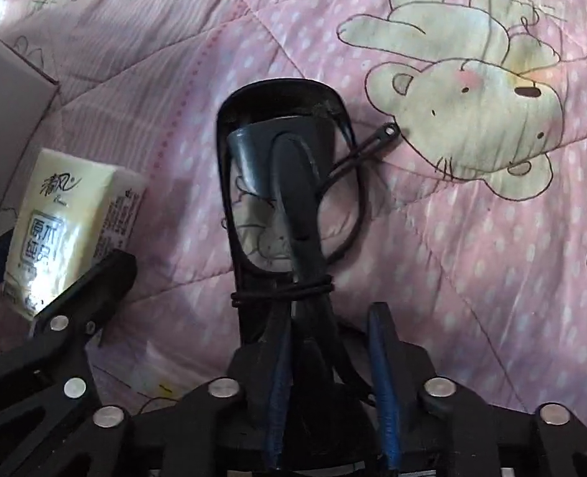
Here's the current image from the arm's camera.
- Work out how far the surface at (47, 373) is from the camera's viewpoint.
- 0.095 m
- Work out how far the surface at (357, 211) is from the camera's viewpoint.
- 0.136 m
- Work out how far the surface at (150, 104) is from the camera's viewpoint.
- 0.166 m
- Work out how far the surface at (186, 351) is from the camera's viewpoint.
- 0.140 m
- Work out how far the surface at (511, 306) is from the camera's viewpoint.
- 0.118 m
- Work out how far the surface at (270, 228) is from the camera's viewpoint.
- 0.143 m
